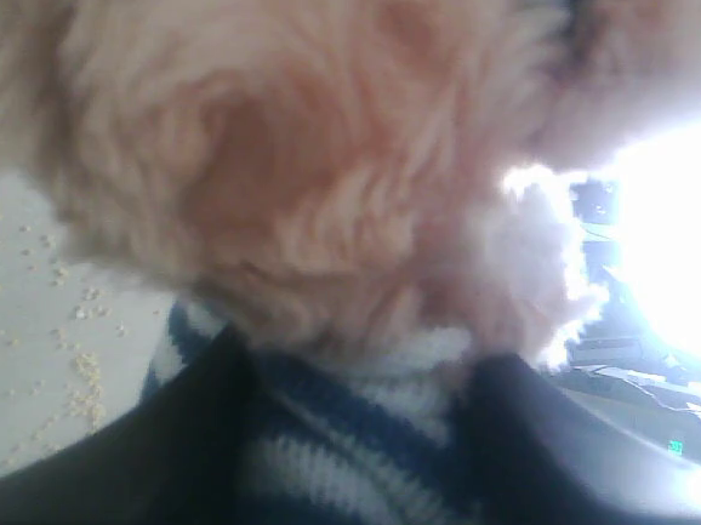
Taking pixel column 677, row 469 as the reference, pixel column 32, row 410 is farther away by 4 inches.
Taking pixel column 194, row 423 as the reference, pixel column 53, row 349 is farther away by 4 inches.
The straight-line distance between pixel column 32, row 410 and pixel column 255, row 355 is 4 inches.
Pixel column 363, row 416 sits 3 inches from the camera.
Pixel column 474, row 461 has a depth from the camera of 4 inches.
The estimated depth of pixel column 255, row 355 from the camera is 4 inches.
